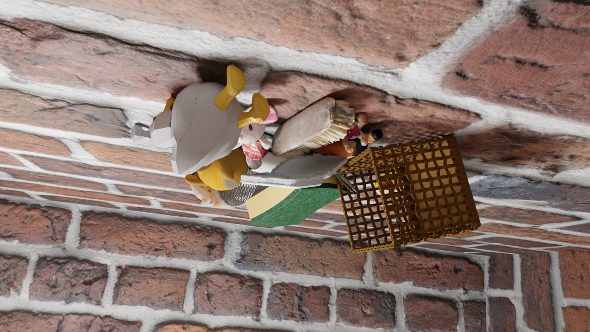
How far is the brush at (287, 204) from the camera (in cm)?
120.5
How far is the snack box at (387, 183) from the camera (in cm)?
132.2
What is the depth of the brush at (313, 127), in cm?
90.9
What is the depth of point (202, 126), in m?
0.738
